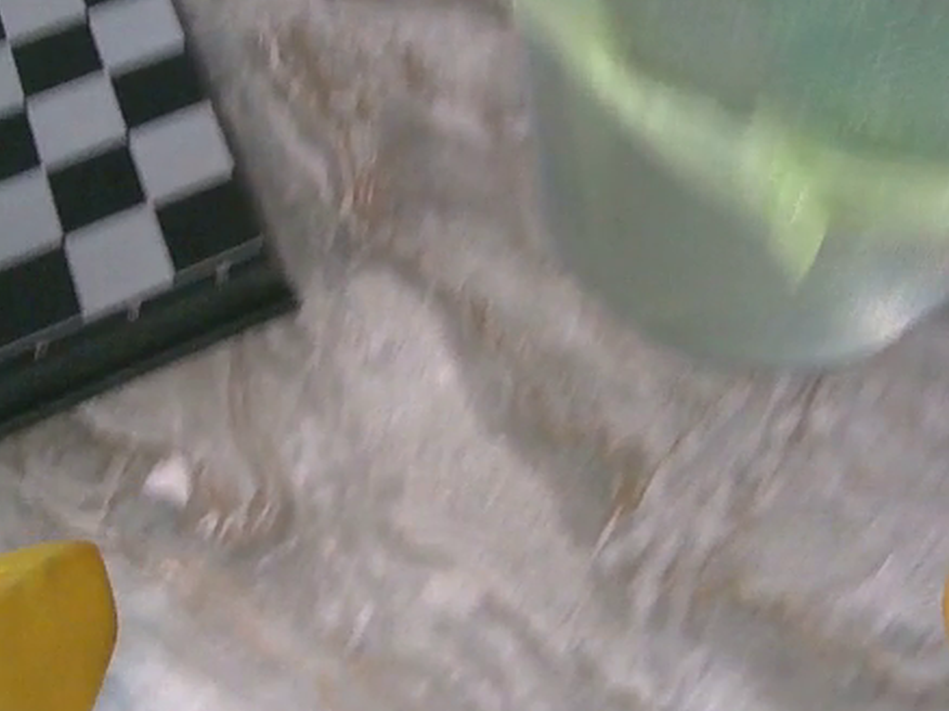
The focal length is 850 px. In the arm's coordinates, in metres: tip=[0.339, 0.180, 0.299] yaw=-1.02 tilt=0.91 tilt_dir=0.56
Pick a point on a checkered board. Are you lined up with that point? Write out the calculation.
Checkered board: pixel (46, 220)
Going straight down, the gripper lands at: (541, 658)
Gap right in the picture: about -0.215 m
Gap up in the picture: about 0.178 m
Picture right, in the arm's axes = (cos(yaw), sin(yaw)) = (cos(-1.02), sin(-1.02)) = (0.523, -0.852)
Picture up, in the arm's axes = (-sin(yaw), cos(yaw)) = (0.852, 0.523)
Move = gap right * picture right + gap up * picture up = -0.215 * (0.523, -0.852) + 0.178 * (0.852, 0.523) = (0.039, 0.276) m
Target = tip + move = (0.339, 0.180) + (0.039, 0.276) = (0.378, 0.456) m
Distance to move = sqrt(0.039^2 + 0.276^2) = 0.279 m
Lined up (within 0.02 m)? 0.279 >= 0.02, so no
